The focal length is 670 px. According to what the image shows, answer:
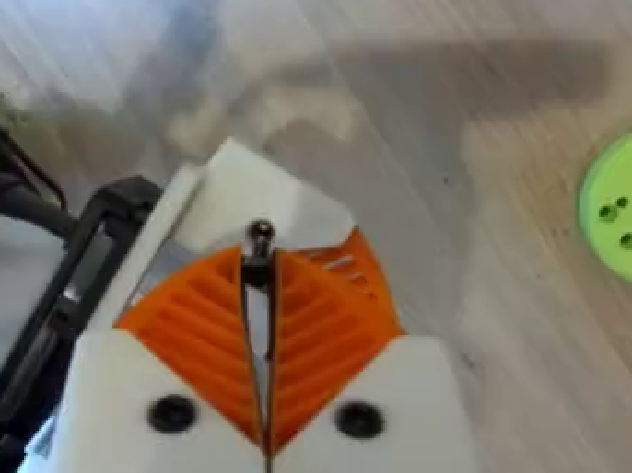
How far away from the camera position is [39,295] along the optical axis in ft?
0.69

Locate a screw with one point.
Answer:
[258,243]

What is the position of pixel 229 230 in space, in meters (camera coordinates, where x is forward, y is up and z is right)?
(0.221, 0.002, -0.029)

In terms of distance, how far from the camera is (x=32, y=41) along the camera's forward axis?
0.39 meters

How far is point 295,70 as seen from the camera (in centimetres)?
38.1

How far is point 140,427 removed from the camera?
0.13 meters

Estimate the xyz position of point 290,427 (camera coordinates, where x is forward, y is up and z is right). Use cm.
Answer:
(13.7, -3.9, -0.5)

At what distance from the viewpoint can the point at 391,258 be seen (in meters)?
0.40

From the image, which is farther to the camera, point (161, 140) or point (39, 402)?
point (161, 140)

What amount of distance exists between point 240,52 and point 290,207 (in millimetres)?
185

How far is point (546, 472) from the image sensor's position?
0.43 m

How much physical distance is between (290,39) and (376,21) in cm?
4.8

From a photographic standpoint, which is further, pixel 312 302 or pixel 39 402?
pixel 39 402

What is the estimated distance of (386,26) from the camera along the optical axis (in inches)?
14.69

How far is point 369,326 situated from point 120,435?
66mm

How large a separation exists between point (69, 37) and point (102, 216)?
22.0 cm

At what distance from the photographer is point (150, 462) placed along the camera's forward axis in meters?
0.12

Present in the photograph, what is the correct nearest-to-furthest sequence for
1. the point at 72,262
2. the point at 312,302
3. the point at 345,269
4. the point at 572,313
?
the point at 312,302 → the point at 72,262 → the point at 345,269 → the point at 572,313
